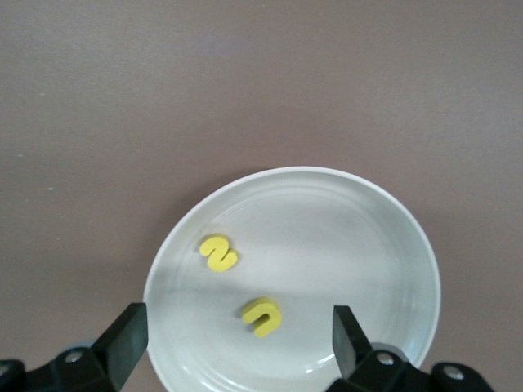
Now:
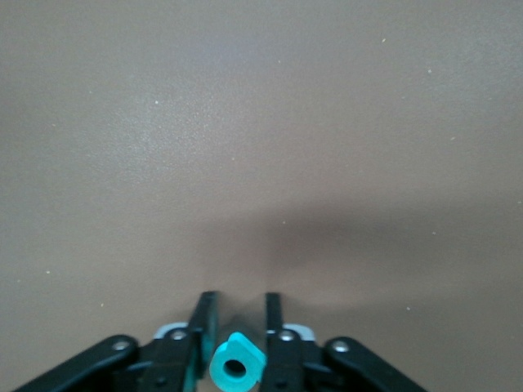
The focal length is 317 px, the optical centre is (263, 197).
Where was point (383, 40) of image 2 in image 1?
[19, 154]
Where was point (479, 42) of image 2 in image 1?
[90, 181]
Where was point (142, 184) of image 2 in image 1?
out of view
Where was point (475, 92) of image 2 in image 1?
[79, 213]
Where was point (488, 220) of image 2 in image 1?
[67, 299]
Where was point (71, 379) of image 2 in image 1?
on the gripper
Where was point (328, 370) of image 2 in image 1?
on the gripper
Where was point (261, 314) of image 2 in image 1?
out of view
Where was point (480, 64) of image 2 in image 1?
[87, 196]
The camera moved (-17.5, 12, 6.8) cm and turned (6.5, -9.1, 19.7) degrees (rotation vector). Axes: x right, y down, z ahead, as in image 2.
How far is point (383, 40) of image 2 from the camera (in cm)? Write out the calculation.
In image 1: (19, 154)
Lens distortion: small
Corrected for the turn = (19, 154) rotated by (-6.5, 9.1, -19.7) degrees = (95, 261)
Parallax in x = 95 - 383 = -288 px
Pixels from centre = 95 - 263 = -168 px
Depth = (focal length * move right - pixels from centre * move ahead) / parallax = (317 * (-17.5) - (-168) * 6.8) / (-288) = (-5547.5 - (-1142.4)) / (-288) = -4405.1 / (-288) = 15.3 cm
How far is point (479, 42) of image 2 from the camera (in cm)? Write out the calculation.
In image 1: (90, 181)
Lens distortion: small
Corrected for the turn = (90, 181) rotated by (-6.5, 9.1, -19.7) degrees = (159, 264)
Parallax in x = 159 - 479 = -320 px
Pixels from centre = 159 - 263 = -104 px
Depth = (focal length * move right - pixels from centre * move ahead) / parallax = (317 * (-17.5) - (-104) * 6.8) / (-320) = (-5547.5 - (-707.2)) / (-320) = -4840.3 / (-320) = 15.1 cm
